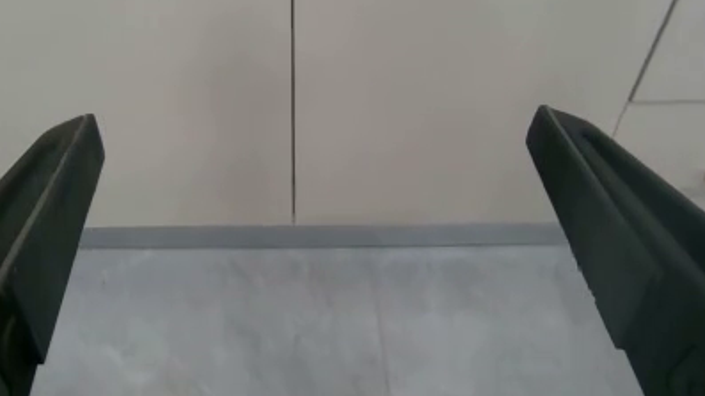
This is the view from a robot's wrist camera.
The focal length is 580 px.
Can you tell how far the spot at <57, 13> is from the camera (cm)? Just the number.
54.0
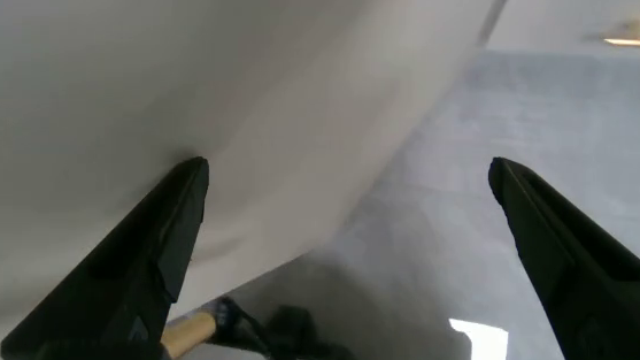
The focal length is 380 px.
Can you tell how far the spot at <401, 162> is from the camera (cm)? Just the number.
71.2
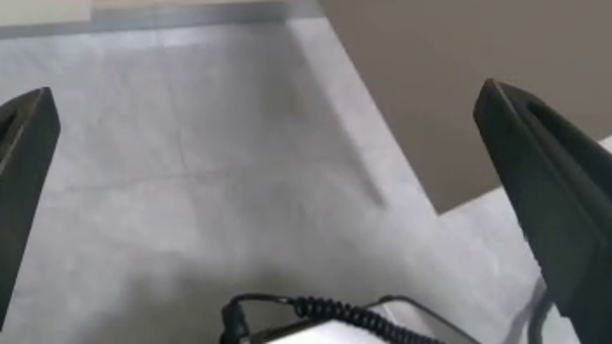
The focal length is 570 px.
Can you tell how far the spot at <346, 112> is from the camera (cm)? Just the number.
101.2
